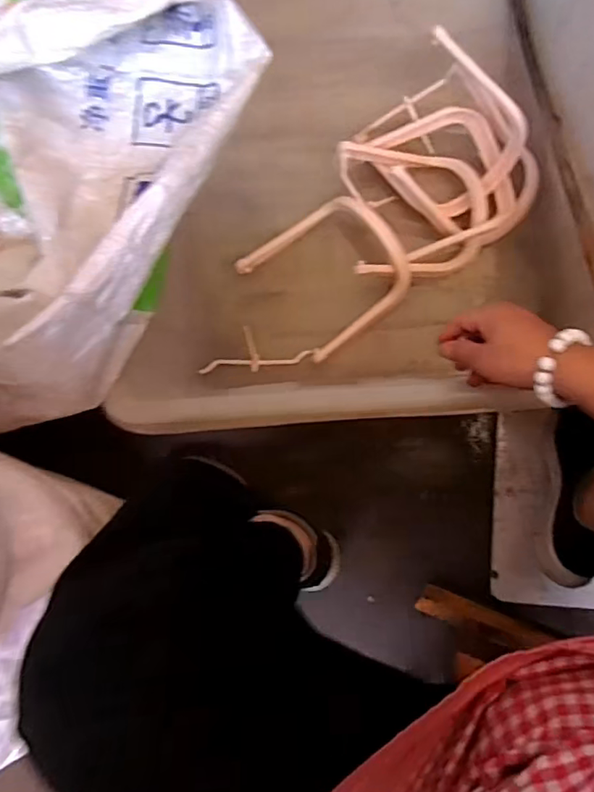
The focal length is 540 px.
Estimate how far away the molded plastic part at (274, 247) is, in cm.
72.2
